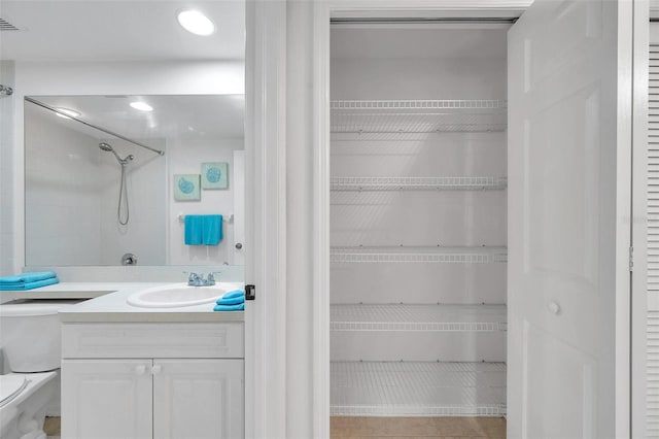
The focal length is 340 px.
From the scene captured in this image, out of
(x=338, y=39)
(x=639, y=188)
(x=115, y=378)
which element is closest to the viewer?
(x=639, y=188)

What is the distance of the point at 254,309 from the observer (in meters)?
1.31

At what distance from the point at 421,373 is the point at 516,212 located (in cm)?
113

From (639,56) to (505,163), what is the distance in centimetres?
117

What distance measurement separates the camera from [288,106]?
134cm

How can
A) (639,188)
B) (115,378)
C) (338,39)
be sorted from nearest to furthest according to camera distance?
(639,188)
(115,378)
(338,39)

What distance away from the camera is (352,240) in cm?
208

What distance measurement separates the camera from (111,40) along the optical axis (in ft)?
6.28

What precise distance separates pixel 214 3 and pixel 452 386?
2463 mm

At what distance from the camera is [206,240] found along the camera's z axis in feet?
6.87

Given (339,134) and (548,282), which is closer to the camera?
(548,282)

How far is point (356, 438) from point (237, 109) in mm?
1985

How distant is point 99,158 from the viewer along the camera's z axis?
2.15m

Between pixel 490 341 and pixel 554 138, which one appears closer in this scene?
pixel 554 138

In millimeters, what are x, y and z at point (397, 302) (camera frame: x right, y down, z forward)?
(420, 509, 2078)

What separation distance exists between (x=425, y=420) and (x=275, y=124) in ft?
5.93

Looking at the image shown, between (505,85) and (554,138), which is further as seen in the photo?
(505,85)

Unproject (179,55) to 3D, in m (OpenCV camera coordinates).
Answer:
(-0.89, -0.98, 2.02)

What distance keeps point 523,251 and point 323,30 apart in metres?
1.22

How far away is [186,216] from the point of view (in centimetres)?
212

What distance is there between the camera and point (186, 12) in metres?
1.70

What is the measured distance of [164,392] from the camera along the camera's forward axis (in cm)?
153

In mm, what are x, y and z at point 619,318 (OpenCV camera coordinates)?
(809, 277, 945)
